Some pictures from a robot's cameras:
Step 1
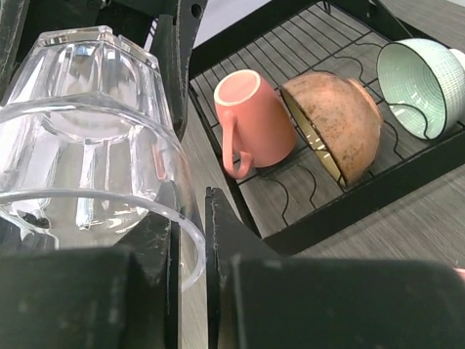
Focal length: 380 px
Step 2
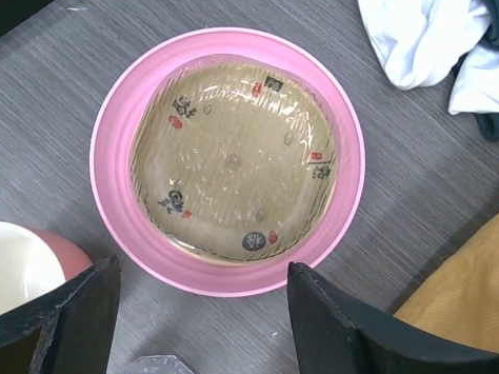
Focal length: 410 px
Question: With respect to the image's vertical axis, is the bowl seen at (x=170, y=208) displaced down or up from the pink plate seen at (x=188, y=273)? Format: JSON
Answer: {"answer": "up"}

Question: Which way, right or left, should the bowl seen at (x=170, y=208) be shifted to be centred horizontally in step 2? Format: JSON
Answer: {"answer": "right"}

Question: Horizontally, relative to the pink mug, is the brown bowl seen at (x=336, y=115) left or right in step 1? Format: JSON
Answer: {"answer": "right"}

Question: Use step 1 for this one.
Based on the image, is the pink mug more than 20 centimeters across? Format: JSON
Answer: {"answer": false}

